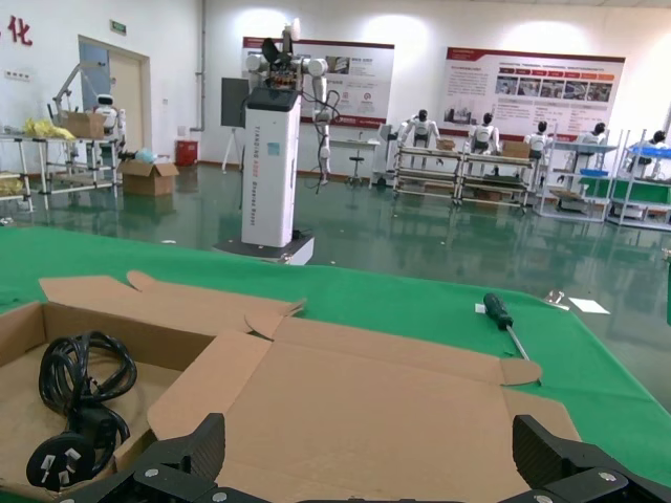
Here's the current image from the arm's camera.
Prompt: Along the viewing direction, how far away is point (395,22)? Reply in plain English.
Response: Point (395,22) lies at roughly 6.36 meters from the camera.

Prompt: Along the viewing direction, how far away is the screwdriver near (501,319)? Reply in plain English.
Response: The screwdriver near (501,319) lies at roughly 0.62 meters from the camera.

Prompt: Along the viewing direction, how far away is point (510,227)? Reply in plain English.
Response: Point (510,227) lies at roughly 4.90 meters from the camera.

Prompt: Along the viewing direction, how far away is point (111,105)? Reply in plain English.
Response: Point (111,105) lies at roughly 5.11 meters from the camera.

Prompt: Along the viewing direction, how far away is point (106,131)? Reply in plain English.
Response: Point (106,131) lies at roughly 4.90 meters from the camera.

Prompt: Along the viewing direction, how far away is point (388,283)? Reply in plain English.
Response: Point (388,283) lies at roughly 0.77 meters from the camera.

